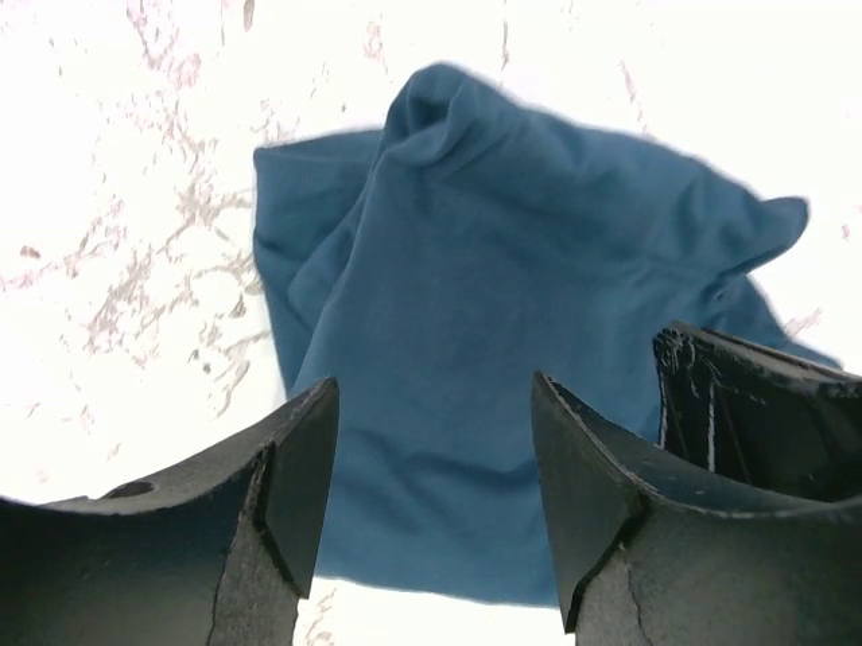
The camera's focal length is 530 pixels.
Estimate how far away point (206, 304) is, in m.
0.249
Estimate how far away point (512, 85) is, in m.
0.291
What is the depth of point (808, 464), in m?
0.120
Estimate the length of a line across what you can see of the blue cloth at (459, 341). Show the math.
Physical span ~ 26.1 cm
Endpoints: (283, 377), (751, 283)
Span in pixels = sqrt((751 - 283)**2 + (377 - 283)**2) = 477 px
